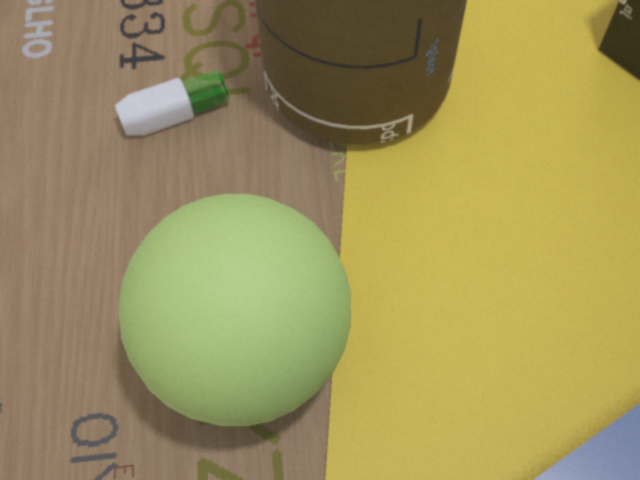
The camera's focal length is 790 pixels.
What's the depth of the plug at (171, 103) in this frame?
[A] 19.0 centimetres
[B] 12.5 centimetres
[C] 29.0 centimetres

C

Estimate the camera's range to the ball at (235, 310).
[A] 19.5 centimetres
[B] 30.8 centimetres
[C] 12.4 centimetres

A

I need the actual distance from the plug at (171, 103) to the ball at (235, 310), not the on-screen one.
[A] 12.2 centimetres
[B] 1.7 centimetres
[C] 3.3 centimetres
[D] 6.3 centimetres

A

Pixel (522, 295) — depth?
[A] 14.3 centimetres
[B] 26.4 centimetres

B

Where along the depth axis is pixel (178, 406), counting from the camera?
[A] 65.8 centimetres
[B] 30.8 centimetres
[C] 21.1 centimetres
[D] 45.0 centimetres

C

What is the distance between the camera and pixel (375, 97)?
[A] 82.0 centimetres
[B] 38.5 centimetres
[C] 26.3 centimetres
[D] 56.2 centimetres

C

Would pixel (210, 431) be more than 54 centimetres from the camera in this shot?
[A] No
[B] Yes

A

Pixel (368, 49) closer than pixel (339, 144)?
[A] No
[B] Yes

B

